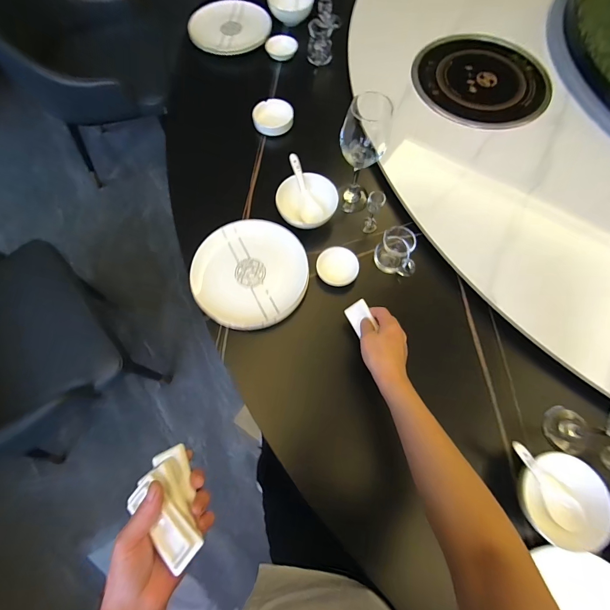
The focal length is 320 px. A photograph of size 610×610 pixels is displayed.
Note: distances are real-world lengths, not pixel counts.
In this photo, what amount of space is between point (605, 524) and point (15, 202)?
219.7 cm

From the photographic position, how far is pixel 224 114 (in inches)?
27.08

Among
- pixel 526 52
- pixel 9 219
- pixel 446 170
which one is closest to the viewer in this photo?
pixel 446 170

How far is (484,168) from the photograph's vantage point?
0.666m

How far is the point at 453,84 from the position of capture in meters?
0.737

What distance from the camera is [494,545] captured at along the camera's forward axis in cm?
28.1

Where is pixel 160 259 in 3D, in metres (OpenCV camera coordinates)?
(-0.697, -0.221, 1.552)

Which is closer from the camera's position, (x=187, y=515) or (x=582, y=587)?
(x=187, y=515)

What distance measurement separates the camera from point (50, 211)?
151.7 cm

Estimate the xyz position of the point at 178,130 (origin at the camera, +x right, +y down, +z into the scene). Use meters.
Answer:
(-0.247, -0.342, 0.631)

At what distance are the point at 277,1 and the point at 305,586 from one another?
1231mm

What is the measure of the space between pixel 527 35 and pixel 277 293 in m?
0.896

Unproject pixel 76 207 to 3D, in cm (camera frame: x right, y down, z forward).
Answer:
(-109.0, -46.6, 153.4)

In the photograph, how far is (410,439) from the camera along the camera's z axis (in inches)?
14.99

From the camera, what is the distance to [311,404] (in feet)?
2.715

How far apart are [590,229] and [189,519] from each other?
0.772 meters

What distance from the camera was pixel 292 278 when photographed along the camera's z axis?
562 millimetres

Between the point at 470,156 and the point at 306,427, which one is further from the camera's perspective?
the point at 306,427

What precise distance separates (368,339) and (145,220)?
57.28 inches

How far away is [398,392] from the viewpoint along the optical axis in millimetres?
403

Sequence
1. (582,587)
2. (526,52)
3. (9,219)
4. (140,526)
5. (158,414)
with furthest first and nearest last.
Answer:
(9,219)
(158,414)
(526,52)
(582,587)
(140,526)

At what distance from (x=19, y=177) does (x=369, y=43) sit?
1686 millimetres

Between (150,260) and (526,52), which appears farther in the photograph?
(150,260)
